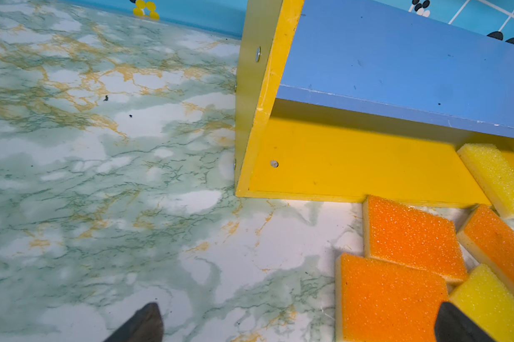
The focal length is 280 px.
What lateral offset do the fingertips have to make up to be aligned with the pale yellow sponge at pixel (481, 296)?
Right: 19.9 cm

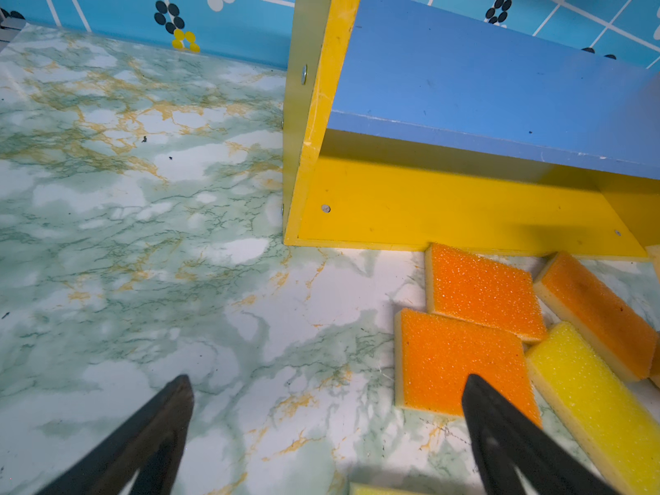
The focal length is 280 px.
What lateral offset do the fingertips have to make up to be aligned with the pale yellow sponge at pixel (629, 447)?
Right: 25.1 cm

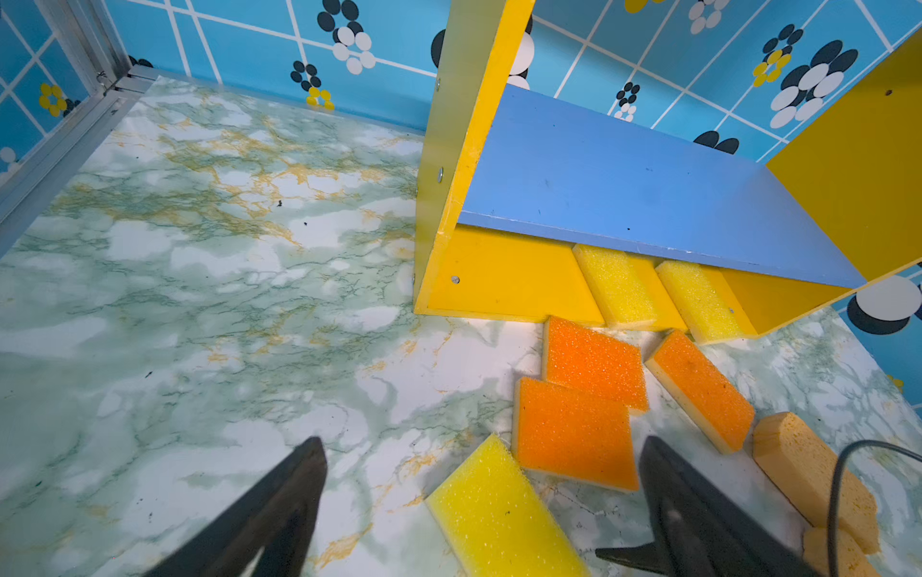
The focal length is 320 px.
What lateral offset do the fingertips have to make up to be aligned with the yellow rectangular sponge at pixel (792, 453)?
Right: 33.9 cm

